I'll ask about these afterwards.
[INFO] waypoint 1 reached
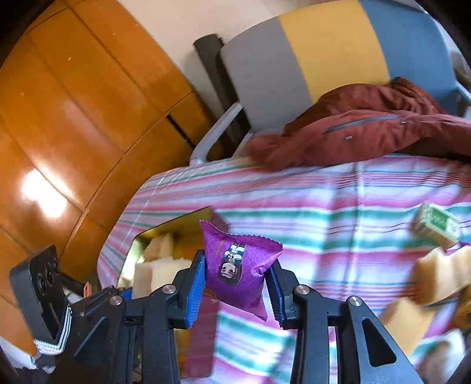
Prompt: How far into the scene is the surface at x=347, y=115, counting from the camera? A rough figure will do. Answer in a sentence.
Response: Seen from the camera, the surface at x=347, y=115 lies at a depth of 9 in.

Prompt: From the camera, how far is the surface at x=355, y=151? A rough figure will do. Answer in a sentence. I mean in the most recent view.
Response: The surface at x=355, y=151 appears at a camera distance of 9 in.

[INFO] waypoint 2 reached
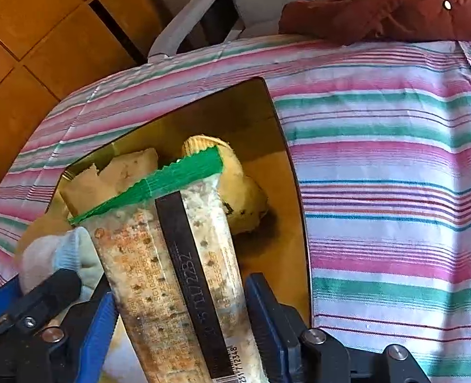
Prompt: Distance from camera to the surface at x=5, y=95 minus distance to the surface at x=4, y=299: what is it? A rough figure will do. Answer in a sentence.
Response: The depth of the surface at x=5, y=95 minus the depth of the surface at x=4, y=299 comes out to 20 in.

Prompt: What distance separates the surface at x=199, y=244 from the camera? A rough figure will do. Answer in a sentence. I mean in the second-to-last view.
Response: Seen from the camera, the surface at x=199, y=244 lies at a depth of 13 in.

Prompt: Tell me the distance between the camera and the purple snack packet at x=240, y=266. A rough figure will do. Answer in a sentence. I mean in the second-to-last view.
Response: Measured from the camera, the purple snack packet at x=240, y=266 is 4 in away.

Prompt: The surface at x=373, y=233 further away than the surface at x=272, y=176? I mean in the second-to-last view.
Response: nope

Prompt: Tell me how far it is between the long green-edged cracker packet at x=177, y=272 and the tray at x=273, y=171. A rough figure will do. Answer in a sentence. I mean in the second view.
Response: distance from the long green-edged cracker packet at x=177, y=272 to the tray at x=273, y=171 is roughly 7 in

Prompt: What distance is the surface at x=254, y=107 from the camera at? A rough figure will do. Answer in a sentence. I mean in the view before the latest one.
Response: The camera depth at the surface at x=254, y=107 is 33 in.

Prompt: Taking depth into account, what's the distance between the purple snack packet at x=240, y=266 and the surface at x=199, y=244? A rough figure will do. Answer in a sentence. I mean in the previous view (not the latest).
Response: distance from the purple snack packet at x=240, y=266 to the surface at x=199, y=244 is roughly 10 in

